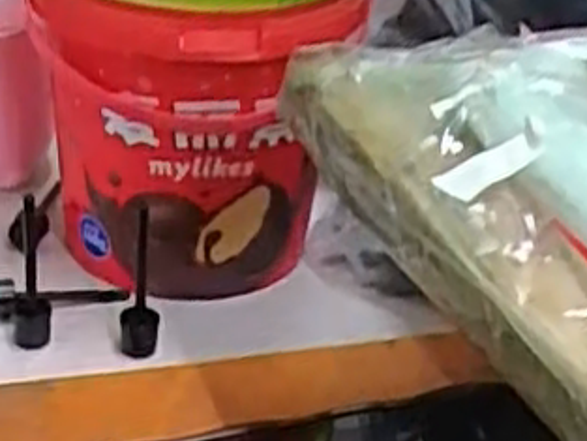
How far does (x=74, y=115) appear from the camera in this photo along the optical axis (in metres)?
0.455

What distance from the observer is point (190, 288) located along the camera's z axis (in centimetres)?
48.0

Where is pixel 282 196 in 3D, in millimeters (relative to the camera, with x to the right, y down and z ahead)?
(-5, -10, 473)

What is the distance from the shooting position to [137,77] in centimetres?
42.6

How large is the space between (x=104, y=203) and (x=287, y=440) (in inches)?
5.38

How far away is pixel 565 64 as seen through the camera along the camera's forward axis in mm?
324

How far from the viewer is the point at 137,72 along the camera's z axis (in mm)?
424

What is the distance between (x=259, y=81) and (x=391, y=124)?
12.2cm

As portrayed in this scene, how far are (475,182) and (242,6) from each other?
156mm

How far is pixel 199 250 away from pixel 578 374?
0.832 ft

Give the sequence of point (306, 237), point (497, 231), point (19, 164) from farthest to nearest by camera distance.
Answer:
point (19, 164), point (306, 237), point (497, 231)

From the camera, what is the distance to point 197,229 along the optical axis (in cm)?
46.4

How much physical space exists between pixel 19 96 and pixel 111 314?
0.121 meters

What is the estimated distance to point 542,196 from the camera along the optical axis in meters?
0.276

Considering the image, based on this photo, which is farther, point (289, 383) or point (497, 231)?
point (289, 383)

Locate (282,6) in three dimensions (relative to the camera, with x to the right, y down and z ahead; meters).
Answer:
(-0.004, -0.076, 0.421)

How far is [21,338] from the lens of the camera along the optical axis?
44.3 cm

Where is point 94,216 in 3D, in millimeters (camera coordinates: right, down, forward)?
(-79, -2, 468)

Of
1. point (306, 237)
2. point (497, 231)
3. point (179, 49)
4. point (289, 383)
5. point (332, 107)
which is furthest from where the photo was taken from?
point (306, 237)

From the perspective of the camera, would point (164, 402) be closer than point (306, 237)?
Yes

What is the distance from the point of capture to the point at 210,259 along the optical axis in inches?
18.60

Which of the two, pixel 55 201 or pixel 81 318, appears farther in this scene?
pixel 55 201

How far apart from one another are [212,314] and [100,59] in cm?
11.9
